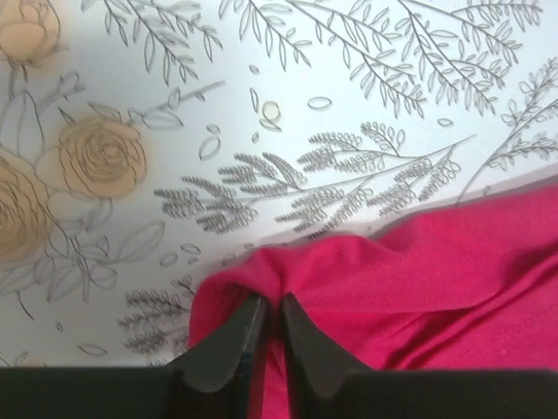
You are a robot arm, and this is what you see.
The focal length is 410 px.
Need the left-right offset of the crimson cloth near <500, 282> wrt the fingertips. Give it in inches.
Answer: 4 in to the right.
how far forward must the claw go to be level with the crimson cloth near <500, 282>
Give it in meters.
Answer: Around 0.01 m.
